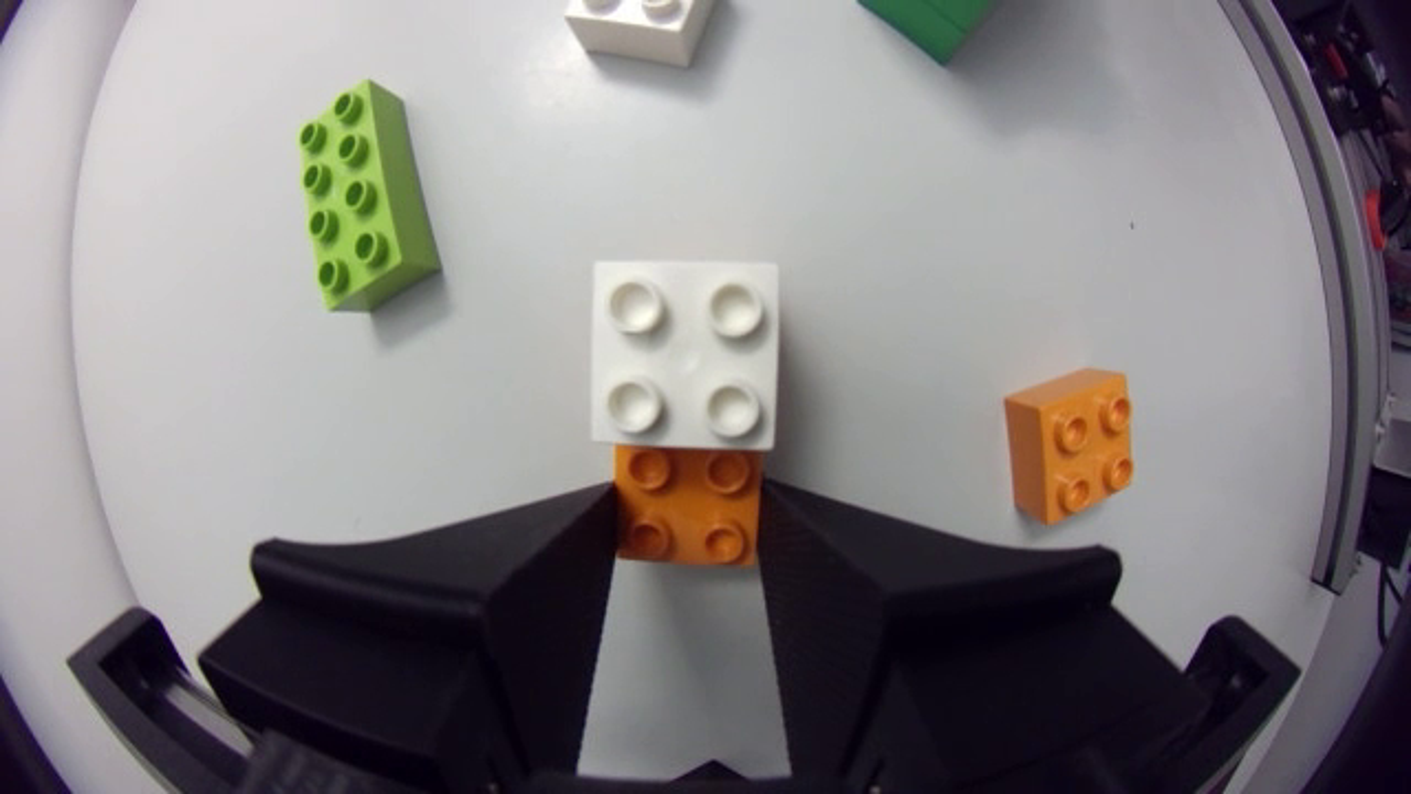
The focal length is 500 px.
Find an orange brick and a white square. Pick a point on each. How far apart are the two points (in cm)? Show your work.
Orange brick: pixel (1070, 415), depth ≈ 9.0 cm
White square: pixel (684, 312), depth ≈ 8.1 cm
Offset in the image plane ≈ 9.2 cm
Depth offset = 9.0 - 8.1 = 0.9 cm
Total distance = √(offset in the image plane² + depth offset²) = √(9.2² + 0.9²) = 9.2 cm
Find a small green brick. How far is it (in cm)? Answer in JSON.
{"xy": [369, 228], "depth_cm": 11.0}
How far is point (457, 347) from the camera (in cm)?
12.8
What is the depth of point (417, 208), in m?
0.123
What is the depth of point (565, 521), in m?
0.069
